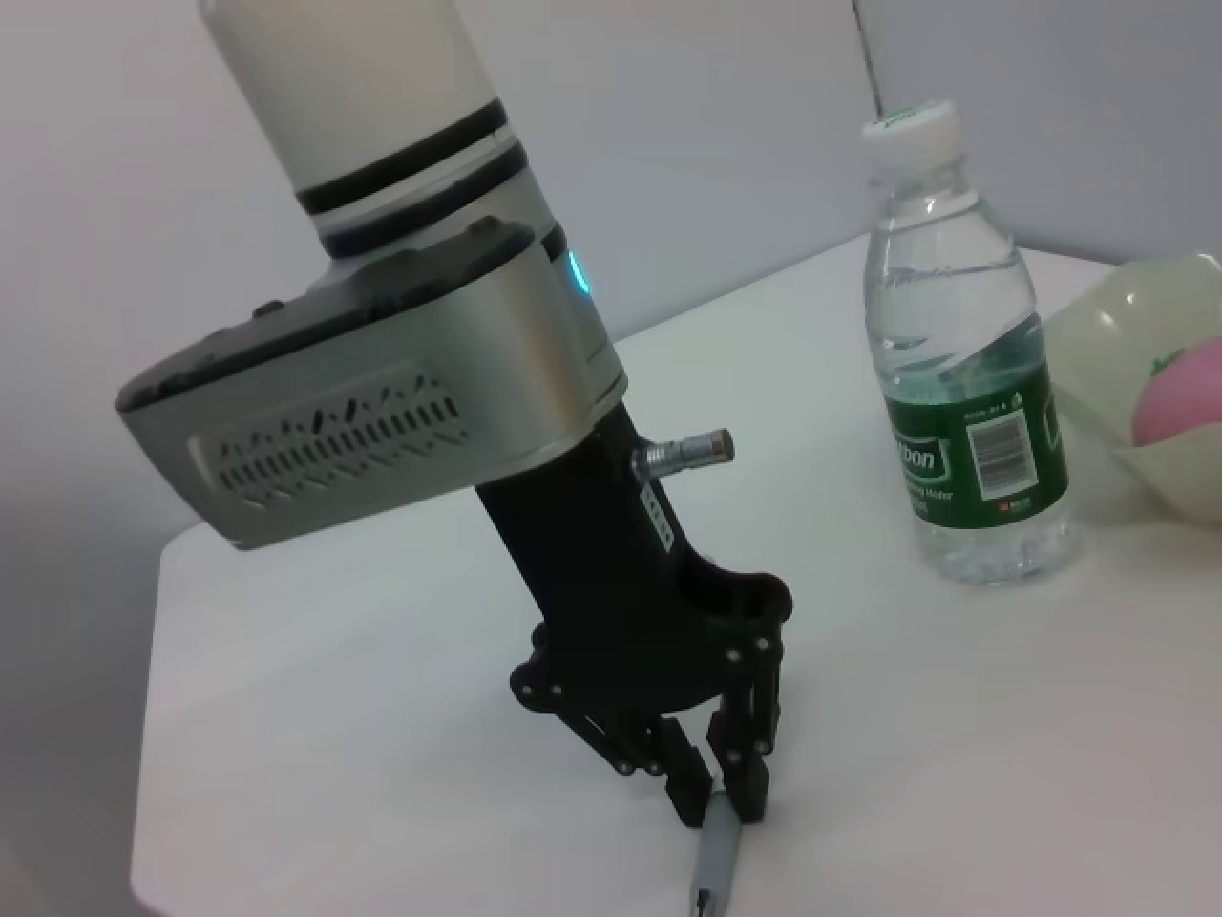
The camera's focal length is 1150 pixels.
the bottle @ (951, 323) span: 7in
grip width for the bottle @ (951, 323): 2in
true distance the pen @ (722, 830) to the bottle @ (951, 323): 7in
